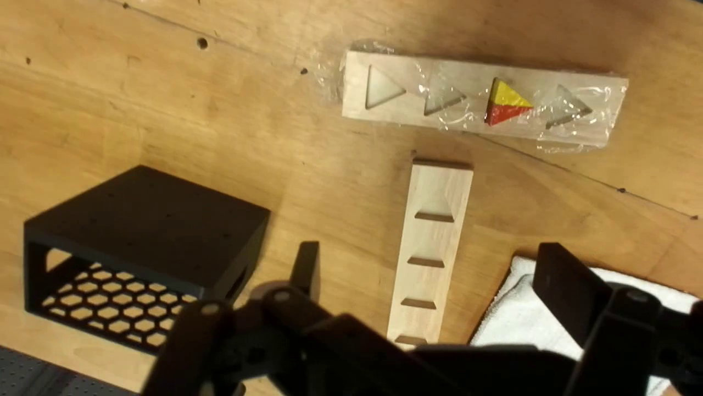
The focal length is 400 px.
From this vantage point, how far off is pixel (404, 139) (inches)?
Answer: Approximately 13.9 in.
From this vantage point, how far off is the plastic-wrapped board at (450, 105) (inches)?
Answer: Approximately 12.8 in.
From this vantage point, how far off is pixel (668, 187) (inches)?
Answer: Approximately 13.4 in.
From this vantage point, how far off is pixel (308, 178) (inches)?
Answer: Approximately 14.9 in.
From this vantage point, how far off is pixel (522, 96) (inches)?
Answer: Approximately 12.3 in.
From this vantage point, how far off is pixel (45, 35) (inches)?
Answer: Approximately 14.0 in.
